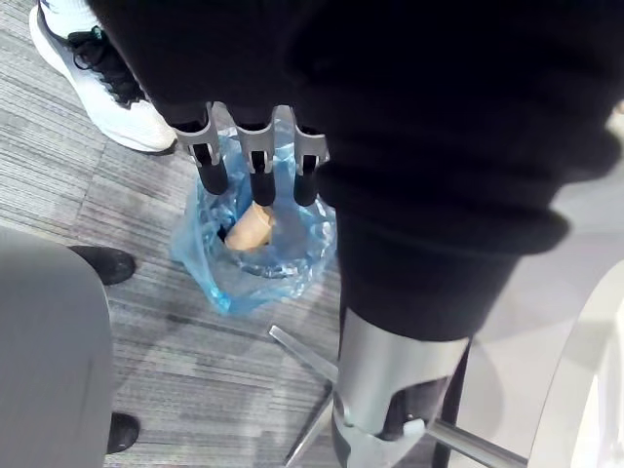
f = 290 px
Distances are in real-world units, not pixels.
distance from the point at column 121, row 293 to the point at column 496, row 175 ... 24 inches.
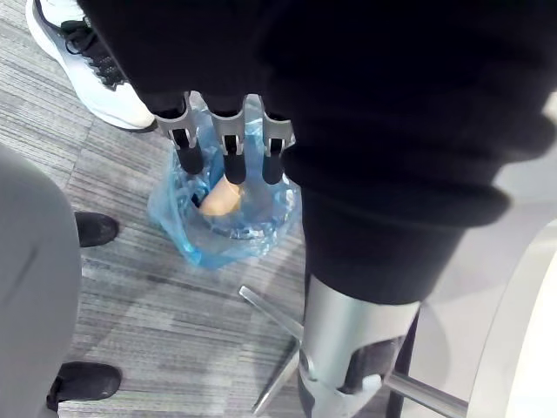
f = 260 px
distance from the point at column 123, row 266 to the point at column 190, row 386 ... 12 inches.
